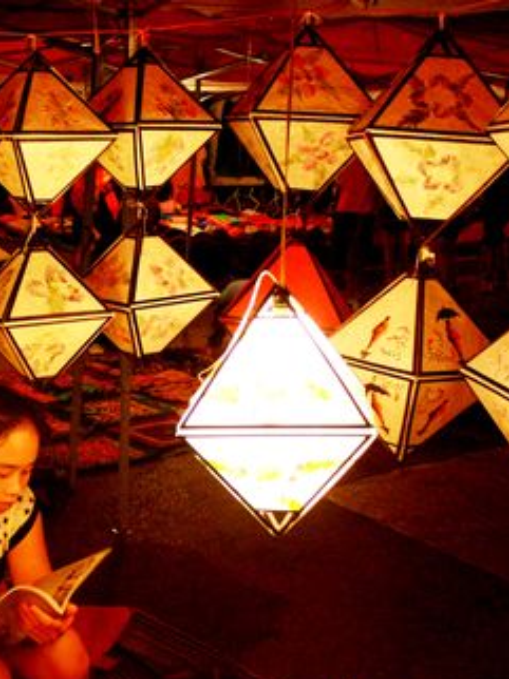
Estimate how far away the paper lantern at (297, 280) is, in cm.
271.9
